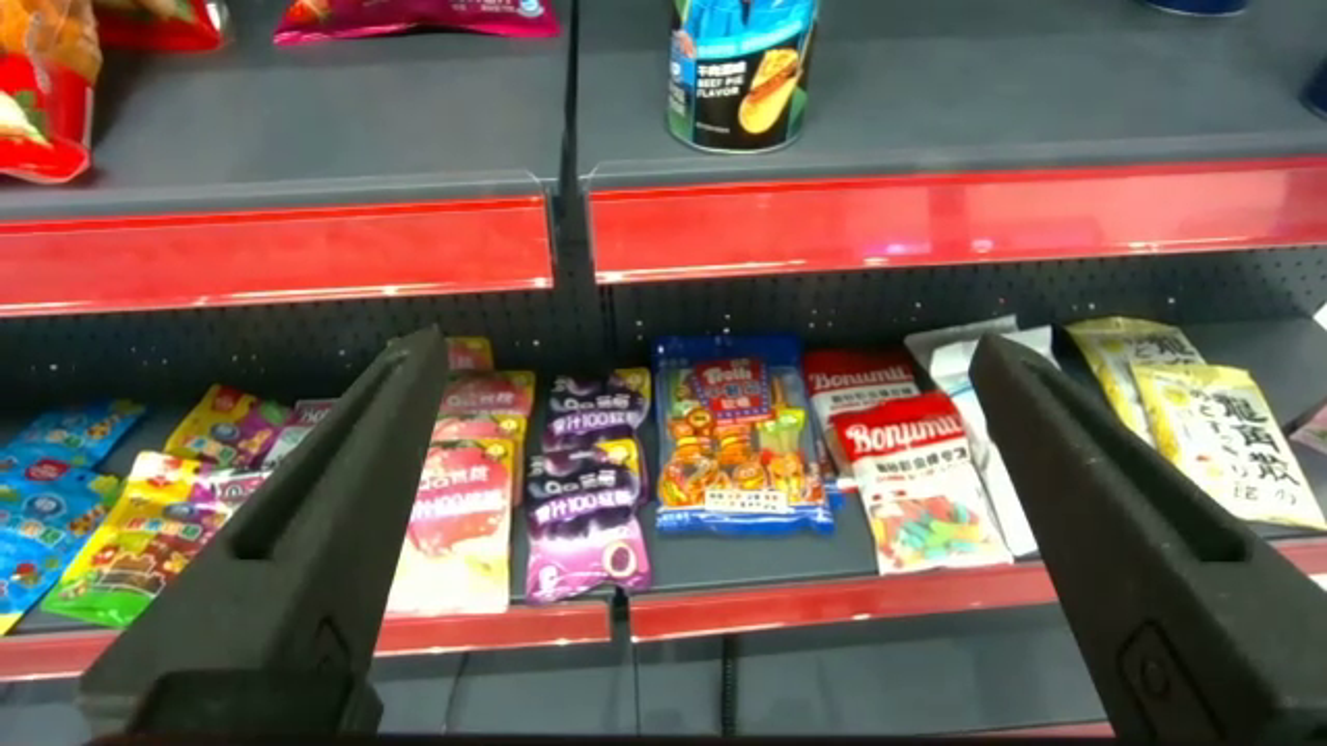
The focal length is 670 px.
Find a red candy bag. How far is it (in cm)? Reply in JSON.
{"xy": [150, 32], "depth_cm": 39.5}
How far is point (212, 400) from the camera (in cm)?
73.3
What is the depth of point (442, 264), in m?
0.29
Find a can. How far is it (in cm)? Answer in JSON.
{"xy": [739, 69], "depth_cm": 27.4}
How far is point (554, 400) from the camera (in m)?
0.72
